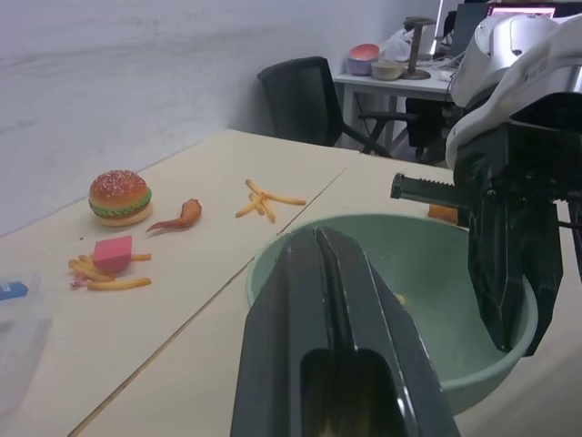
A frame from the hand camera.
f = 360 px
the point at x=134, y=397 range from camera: 31 cm.
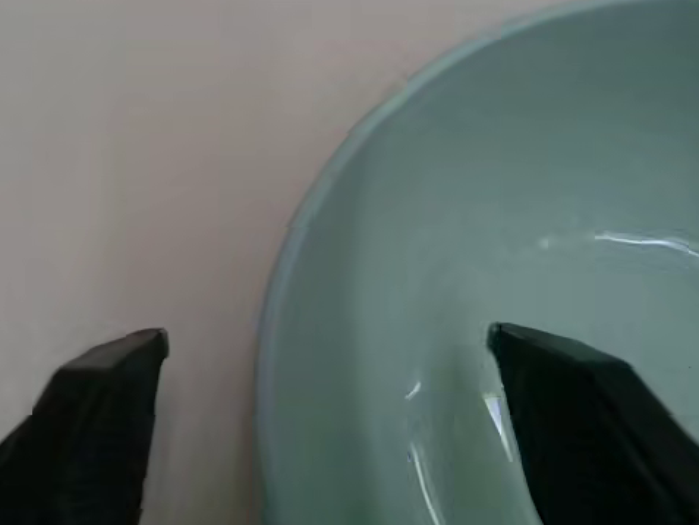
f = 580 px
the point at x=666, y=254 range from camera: 13 cm.
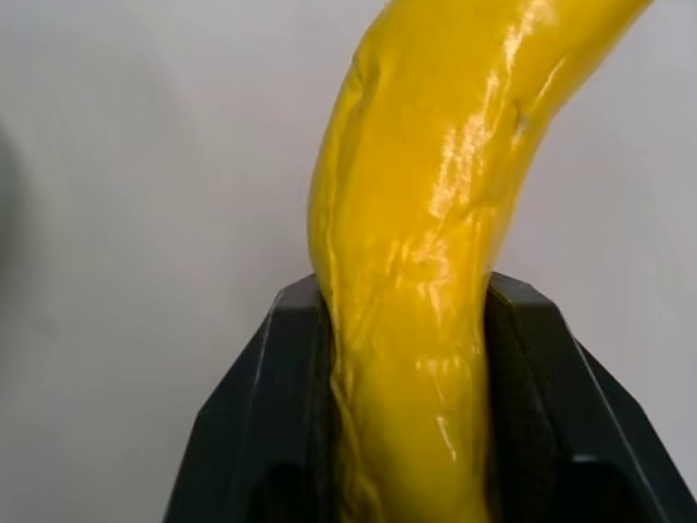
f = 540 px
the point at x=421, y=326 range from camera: 6 cm.
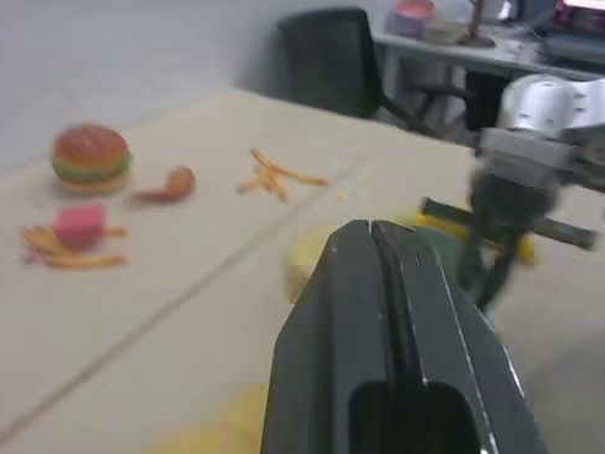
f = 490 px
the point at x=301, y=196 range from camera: 63 cm.
